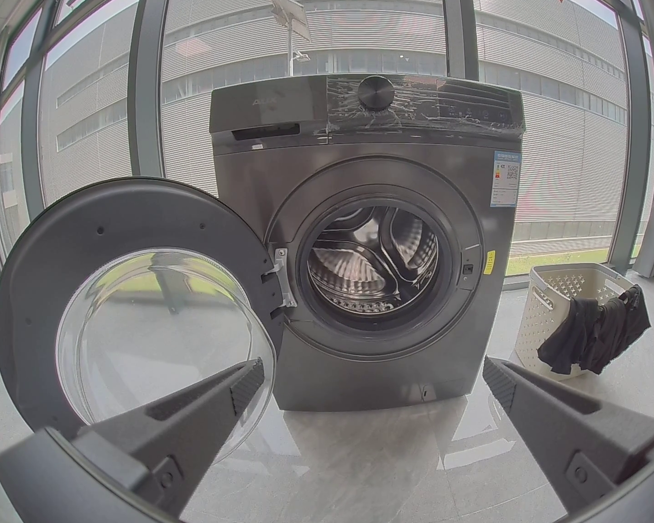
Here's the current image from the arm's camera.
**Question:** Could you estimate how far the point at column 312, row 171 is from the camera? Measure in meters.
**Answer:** 0.391 meters.

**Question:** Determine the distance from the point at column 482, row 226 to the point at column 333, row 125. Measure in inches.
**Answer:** 13.3 inches.

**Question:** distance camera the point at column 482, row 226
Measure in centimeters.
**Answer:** 39.9 centimeters.

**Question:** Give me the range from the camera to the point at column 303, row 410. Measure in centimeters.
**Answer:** 65.9 centimeters.

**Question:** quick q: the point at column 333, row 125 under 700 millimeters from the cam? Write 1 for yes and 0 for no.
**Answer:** 1

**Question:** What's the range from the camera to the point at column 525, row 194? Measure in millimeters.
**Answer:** 937 millimeters.

